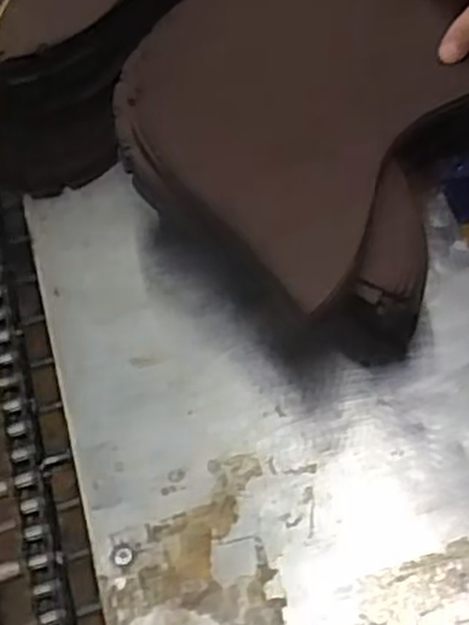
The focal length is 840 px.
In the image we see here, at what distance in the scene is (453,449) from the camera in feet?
1.684

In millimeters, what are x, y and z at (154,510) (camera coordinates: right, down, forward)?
(-50, 124, 524)

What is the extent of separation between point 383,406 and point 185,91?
0.772 ft

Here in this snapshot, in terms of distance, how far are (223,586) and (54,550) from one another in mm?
118

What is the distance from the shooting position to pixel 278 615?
1.568 feet

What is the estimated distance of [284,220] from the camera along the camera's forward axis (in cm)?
49.7

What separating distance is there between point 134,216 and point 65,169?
0.066 meters

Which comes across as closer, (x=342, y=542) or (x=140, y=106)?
(x=342, y=542)

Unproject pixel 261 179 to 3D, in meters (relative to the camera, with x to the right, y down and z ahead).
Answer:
(0.017, -0.079, 0.516)

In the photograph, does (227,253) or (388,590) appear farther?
(227,253)

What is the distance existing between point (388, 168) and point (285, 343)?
0.135 metres

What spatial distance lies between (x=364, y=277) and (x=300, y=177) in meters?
0.082

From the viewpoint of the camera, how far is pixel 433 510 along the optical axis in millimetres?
494

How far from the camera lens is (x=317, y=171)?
1.716 ft

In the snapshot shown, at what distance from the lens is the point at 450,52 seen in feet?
1.735

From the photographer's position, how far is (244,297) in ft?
1.924

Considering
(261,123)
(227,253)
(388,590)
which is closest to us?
(388,590)

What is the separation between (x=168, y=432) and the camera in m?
0.548

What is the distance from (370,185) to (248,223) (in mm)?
79

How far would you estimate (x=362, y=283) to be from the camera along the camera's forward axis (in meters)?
0.477

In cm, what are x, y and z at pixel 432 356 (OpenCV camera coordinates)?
(13.1, 2.8, 54.7)

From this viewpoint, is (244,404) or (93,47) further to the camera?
(93,47)

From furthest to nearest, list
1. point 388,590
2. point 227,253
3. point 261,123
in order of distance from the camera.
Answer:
point 227,253
point 261,123
point 388,590
